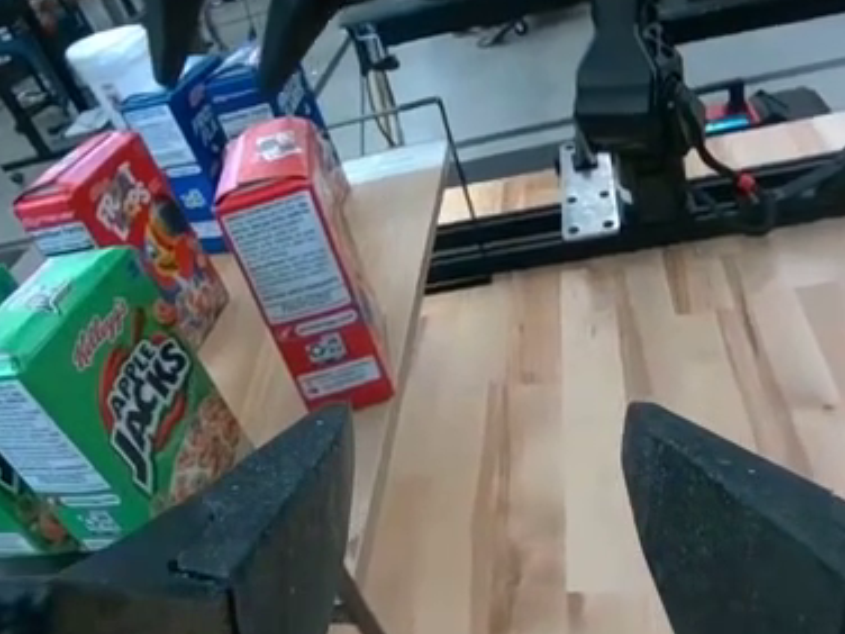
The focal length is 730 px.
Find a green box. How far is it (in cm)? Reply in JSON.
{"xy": [82, 385], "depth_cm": 25.5}
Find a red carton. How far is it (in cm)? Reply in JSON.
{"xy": [279, 187], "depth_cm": 28.7}
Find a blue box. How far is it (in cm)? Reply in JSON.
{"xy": [171, 118], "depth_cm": 46.4}
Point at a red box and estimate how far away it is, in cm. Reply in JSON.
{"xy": [95, 205], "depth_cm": 37.4}
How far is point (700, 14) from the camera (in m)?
0.897
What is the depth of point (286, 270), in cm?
30.3
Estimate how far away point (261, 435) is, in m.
0.359
